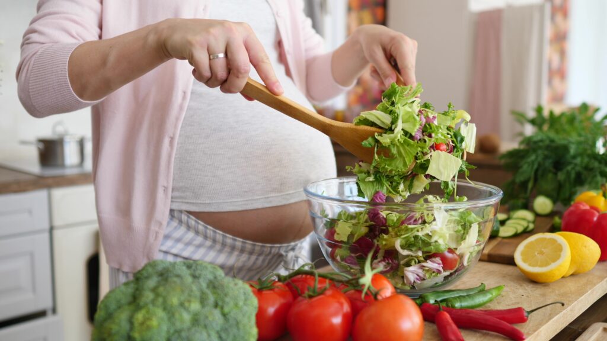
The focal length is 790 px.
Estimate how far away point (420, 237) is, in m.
0.941
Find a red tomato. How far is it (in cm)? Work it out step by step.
Pixel: (389, 321)
Edge pixels: (352, 328), (421, 316)
Size in pixels = sqrt((421 - 352)**2 + (328 - 316)**2) = 70 px
Actual size ~ 7.1 cm
Distance from the camera = focal length * actual size / size in pixels = 790 * 7.1 / 70 = 80.1 cm
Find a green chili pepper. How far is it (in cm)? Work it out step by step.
Pixel: (450, 293)
Edge pixels: (421, 298), (484, 288)
Size in pixels = sqrt((484 - 421)**2 + (298 - 288)**2) = 64 px
Actual size ~ 7.6 cm
Distance from the camera = focal length * actual size / size in pixels = 790 * 7.6 / 64 = 93.8 cm
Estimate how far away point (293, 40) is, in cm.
133.1
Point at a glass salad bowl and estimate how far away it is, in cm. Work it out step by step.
Pixel: (404, 231)
Edge pixels: (315, 225), (488, 237)
Size in pixels = sqrt((488 - 315)**2 + (237 - 225)**2) = 173 px
Actual size ~ 21.1 cm
Distance from the camera = focal length * actual size / size in pixels = 790 * 21.1 / 173 = 96.4 cm
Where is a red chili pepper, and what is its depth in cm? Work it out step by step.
Pixel: (501, 313)
Edge pixels: (427, 308), (564, 305)
Size in pixels = sqrt((564 - 427)**2 + (308 - 305)**2) = 137 px
Actual size ~ 15.6 cm
Distance from the camera = focal length * actual size / size in pixels = 790 * 15.6 / 137 = 90.0 cm
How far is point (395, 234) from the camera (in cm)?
94.9
